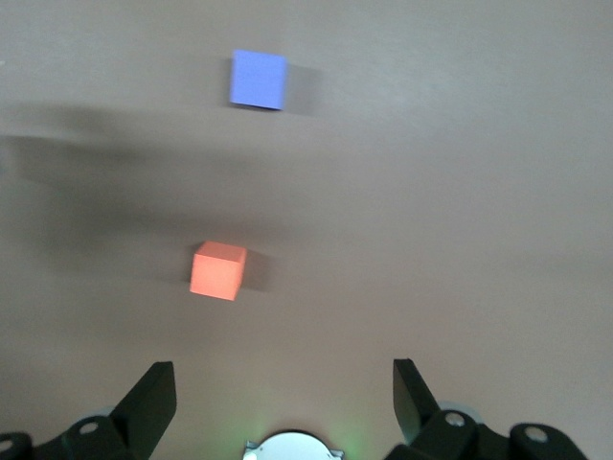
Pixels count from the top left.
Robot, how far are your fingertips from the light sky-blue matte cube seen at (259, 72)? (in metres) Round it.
0.38 metres

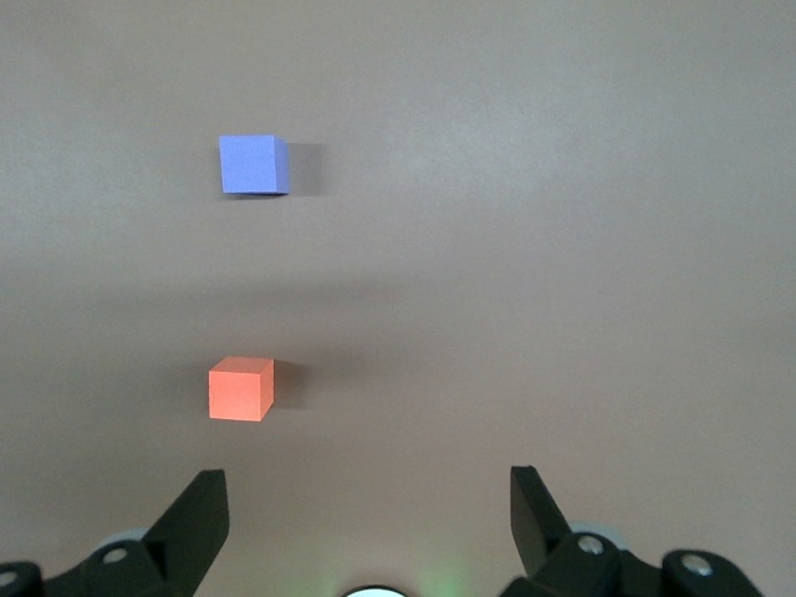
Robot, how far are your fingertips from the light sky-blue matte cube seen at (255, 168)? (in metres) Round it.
0.44 metres

